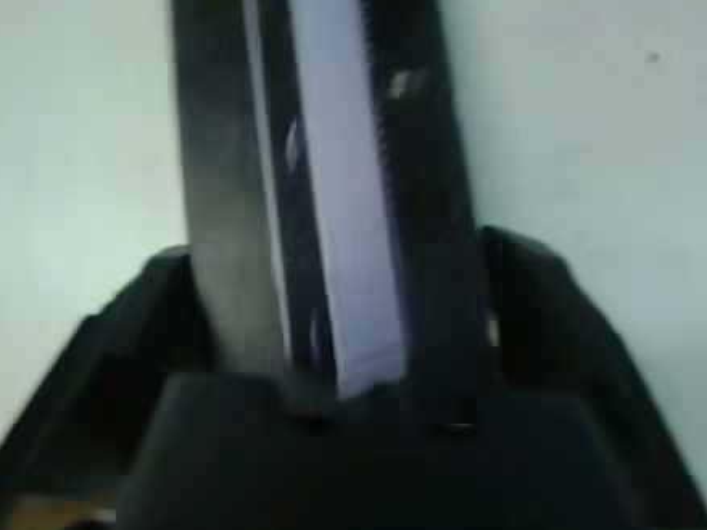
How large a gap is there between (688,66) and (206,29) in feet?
0.35

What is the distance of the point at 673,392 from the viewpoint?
0.10 m

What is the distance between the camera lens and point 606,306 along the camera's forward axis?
104 millimetres

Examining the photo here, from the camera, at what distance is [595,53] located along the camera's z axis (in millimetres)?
111

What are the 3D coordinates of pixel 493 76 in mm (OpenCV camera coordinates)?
(31, -42, 110)

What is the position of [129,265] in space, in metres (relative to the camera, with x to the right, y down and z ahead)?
(-0.049, 0.000, 0.104)

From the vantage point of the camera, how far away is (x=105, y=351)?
7.2 cm

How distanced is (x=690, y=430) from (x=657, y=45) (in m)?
0.09

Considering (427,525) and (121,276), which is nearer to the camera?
(427,525)

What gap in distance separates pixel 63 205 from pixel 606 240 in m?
0.12

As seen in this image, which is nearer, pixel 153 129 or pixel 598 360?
pixel 598 360

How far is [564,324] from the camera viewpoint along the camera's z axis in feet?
0.26

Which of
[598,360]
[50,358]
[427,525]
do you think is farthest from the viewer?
[50,358]

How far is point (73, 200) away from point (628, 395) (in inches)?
4.48

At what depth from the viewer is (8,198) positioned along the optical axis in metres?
0.10

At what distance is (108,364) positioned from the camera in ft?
0.23

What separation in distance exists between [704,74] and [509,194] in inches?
2.08

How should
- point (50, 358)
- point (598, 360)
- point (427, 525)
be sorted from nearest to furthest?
point (427, 525)
point (598, 360)
point (50, 358)

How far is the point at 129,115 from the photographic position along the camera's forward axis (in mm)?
108

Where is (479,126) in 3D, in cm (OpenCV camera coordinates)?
(2.8, -3.1, 10.9)

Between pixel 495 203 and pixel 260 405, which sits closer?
pixel 260 405

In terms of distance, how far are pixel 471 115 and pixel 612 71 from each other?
3.4 cm

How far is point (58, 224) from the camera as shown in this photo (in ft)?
0.34
